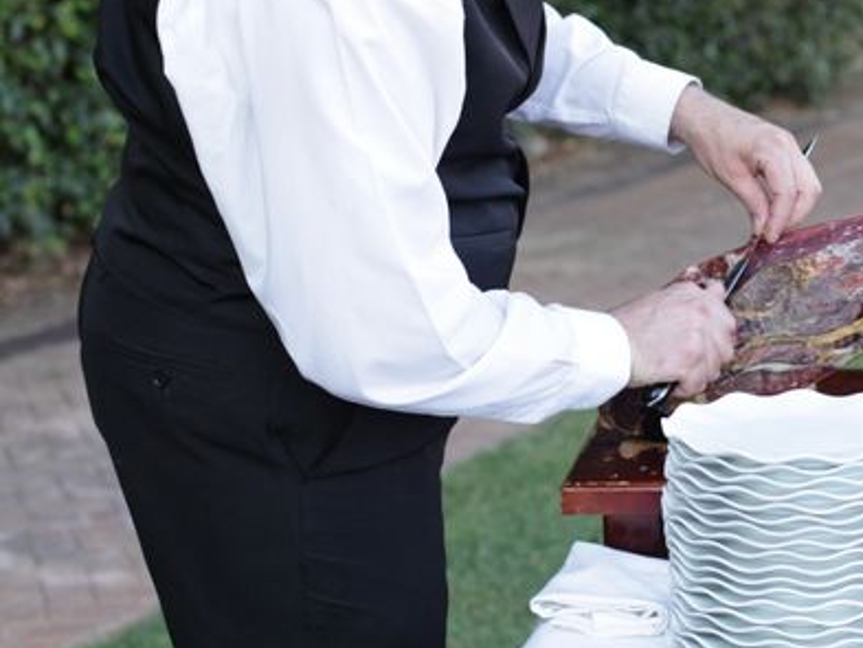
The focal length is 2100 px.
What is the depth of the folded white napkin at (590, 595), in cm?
239.1
